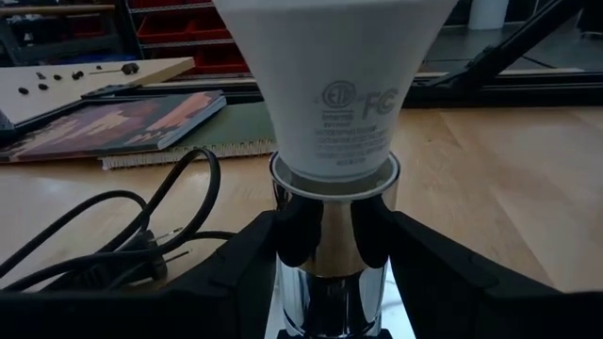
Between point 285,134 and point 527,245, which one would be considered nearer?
point 285,134

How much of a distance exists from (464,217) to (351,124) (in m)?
0.156

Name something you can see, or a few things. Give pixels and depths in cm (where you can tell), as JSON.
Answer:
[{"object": "polished metal socket", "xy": [329, 273], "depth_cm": 9.2}, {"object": "flat book", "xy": [112, 122], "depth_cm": 33.1}, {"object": "black cord", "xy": [123, 234]}]

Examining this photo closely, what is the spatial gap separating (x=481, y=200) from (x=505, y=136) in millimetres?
117

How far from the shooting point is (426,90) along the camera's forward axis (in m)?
0.359

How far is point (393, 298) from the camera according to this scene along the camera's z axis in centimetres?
14.2

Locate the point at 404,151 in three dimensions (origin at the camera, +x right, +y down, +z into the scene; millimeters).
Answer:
(89, -17, 270)

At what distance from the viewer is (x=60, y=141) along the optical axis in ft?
1.005

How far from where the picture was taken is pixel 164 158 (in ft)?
0.912

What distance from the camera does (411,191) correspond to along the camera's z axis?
217 mm

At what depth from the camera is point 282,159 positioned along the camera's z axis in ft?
0.284

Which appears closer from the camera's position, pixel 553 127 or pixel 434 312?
pixel 434 312

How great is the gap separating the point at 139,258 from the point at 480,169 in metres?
0.241

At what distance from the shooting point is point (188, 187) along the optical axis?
0.240 meters

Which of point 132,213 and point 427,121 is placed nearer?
point 132,213

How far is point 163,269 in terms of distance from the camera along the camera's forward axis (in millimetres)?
164

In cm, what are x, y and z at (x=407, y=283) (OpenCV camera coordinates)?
(3.0, 3.3, 8.8)

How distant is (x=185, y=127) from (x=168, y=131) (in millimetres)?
18
